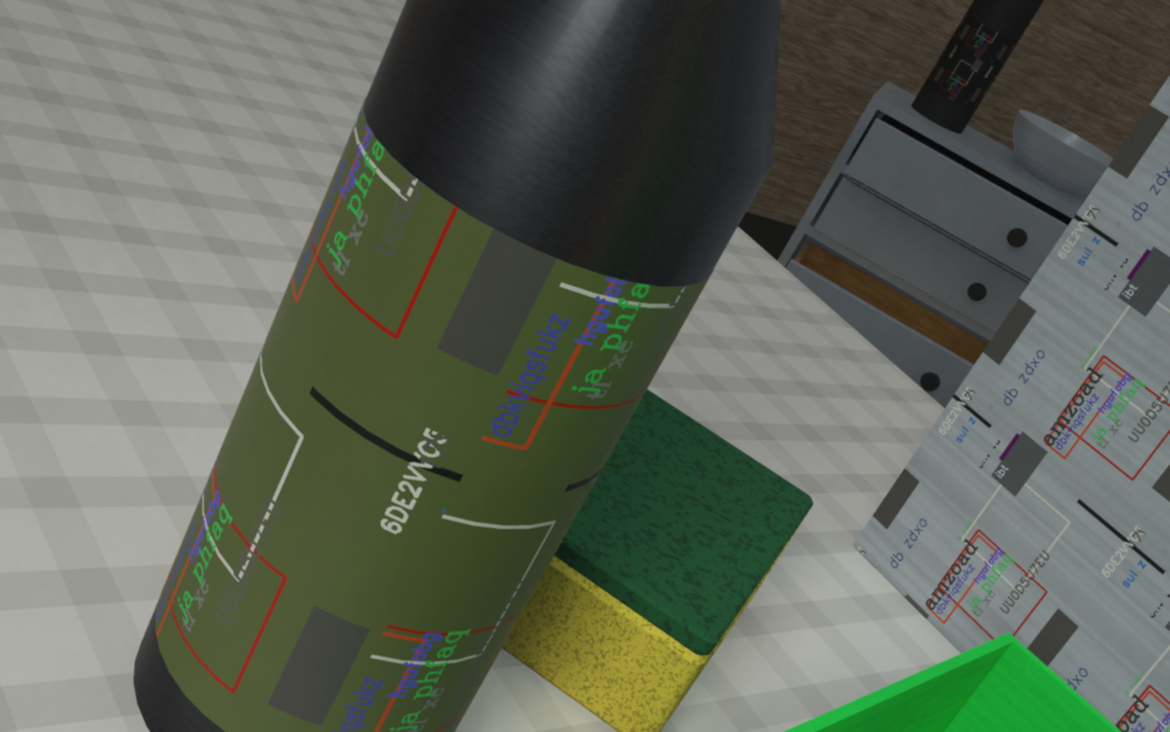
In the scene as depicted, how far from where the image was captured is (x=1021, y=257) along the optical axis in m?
1.953

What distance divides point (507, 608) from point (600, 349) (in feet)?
0.204

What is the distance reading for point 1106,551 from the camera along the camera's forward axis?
41.7 cm

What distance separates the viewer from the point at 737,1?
0.211 metres

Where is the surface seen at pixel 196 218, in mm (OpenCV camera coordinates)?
(-133, -51, 468)

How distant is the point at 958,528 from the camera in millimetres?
453

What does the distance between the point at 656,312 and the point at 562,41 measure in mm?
49

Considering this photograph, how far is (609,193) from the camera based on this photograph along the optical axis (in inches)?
8.25

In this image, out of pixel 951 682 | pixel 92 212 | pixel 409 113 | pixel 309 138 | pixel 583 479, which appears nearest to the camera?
pixel 409 113

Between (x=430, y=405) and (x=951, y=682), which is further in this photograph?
(x=951, y=682)

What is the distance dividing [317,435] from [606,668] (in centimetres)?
12.5

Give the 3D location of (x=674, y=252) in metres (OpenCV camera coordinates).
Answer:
(0.014, -0.018, 0.221)

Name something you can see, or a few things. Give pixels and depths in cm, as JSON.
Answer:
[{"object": "sponge", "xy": [655, 568], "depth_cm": 33.5}]

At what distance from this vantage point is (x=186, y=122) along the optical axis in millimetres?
533

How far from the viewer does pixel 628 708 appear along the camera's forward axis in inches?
13.06

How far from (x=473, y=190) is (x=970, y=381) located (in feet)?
0.923

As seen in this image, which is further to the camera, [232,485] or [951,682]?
[951,682]

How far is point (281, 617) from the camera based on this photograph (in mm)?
247
